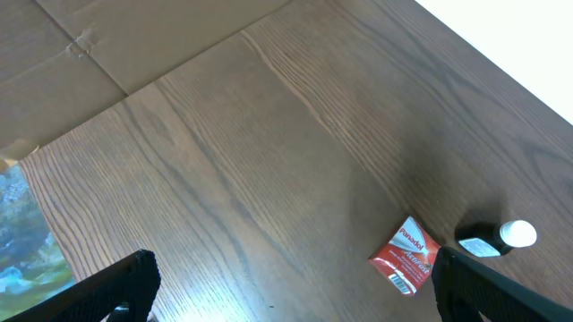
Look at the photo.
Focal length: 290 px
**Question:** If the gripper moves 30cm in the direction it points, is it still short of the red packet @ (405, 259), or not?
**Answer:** no

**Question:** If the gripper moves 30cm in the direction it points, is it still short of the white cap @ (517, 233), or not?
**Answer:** no

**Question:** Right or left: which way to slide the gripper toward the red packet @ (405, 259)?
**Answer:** right

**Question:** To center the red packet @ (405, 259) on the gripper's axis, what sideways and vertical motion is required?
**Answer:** right: 16.0cm, then down: 22.4cm

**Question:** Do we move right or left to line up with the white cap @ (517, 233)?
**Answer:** right

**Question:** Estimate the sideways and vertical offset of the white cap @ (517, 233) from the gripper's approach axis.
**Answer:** right: 27.0cm, then down: 15.3cm

